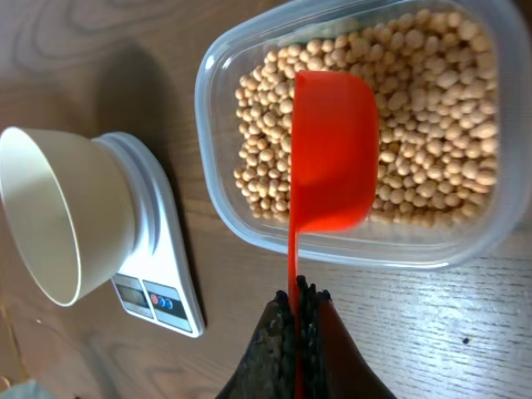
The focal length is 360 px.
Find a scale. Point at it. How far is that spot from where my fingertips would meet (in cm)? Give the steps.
Where the fingertips would meet: at (288, 329), depth ≈ 9.5 cm
Scale: at (153, 284), depth ≈ 38.7 cm
Forward = object depth - fingertip depth = 38.7 - 9.5 = 29.2 cm
Right of the fingertips ≈ -14.6 cm
Down from the fingertips ≈ 5.9 cm
Straight-line distance = sqrt(forward^2 + right^2 + down^2) = sqrt(29.2^2 + (-14.6)^2 + 5.9^2) = 33.2 cm
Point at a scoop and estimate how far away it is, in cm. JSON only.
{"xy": [345, 159], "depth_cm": 10.7}
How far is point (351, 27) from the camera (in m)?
0.160
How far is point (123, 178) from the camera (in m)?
0.326
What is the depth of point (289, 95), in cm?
19.2
